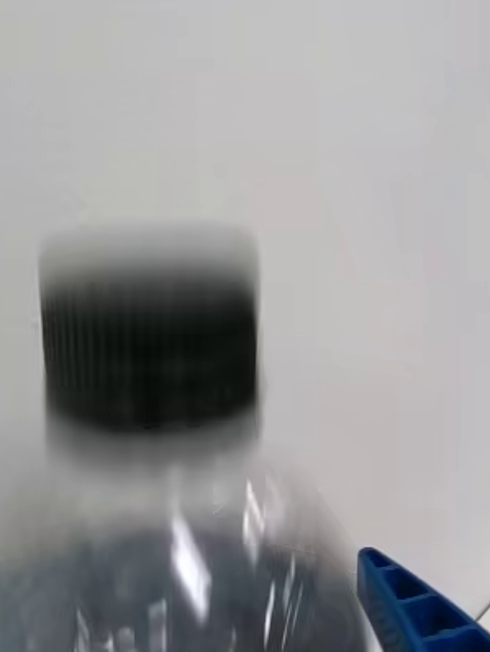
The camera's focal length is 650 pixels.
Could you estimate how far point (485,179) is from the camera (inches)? 12.8 inches
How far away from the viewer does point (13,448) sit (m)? 0.164 meters
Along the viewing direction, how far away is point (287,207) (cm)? 22.4 centimeters
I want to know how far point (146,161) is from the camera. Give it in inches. 7.0 inches
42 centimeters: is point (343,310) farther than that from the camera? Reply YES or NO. NO
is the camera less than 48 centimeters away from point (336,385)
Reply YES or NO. YES
